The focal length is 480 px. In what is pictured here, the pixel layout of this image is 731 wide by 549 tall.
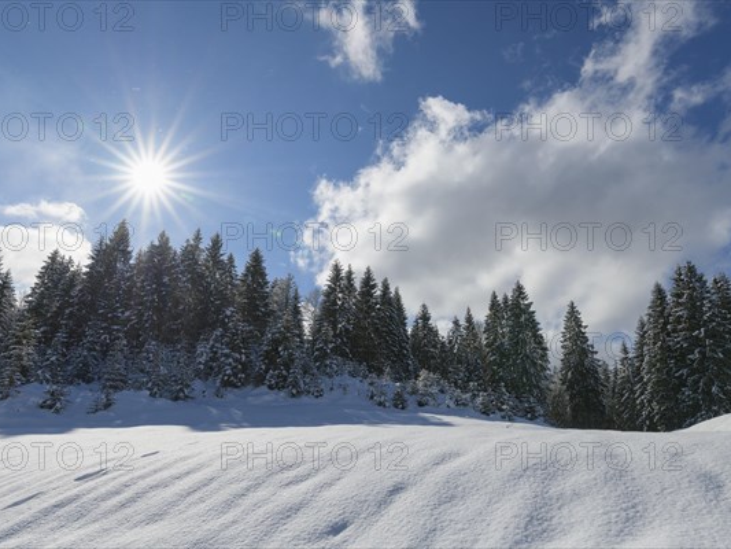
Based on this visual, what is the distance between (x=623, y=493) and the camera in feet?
14.3

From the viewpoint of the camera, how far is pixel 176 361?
27.9m

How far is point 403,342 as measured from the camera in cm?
4934

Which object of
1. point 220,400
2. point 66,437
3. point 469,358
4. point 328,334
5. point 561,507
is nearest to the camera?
point 561,507

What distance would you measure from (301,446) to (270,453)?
1.54 ft

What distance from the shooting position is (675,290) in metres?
33.8

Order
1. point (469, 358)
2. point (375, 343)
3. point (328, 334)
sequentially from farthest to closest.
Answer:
point (469, 358) > point (375, 343) > point (328, 334)

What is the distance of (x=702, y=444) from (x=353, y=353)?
4235 cm

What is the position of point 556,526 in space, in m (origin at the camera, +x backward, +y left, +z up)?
(-4.00, -1.58, -2.09)

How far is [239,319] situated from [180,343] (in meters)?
9.42

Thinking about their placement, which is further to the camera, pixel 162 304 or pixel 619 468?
pixel 162 304

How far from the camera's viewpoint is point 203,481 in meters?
5.81

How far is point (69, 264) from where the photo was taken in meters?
50.2

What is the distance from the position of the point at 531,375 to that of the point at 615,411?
1270 centimetres

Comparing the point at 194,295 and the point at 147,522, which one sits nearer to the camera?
the point at 147,522

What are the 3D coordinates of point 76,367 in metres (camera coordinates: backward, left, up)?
(-29.80, 18.34, -5.88)

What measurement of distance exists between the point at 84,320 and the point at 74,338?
5.84 ft

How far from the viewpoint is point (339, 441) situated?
23.7 ft

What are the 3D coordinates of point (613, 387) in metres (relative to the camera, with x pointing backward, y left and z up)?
(-57.10, -29.31, -13.43)

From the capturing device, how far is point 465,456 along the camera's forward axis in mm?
5627

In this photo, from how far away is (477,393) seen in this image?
31.0 m

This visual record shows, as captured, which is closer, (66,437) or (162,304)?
(66,437)

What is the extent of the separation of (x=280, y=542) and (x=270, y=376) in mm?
23791
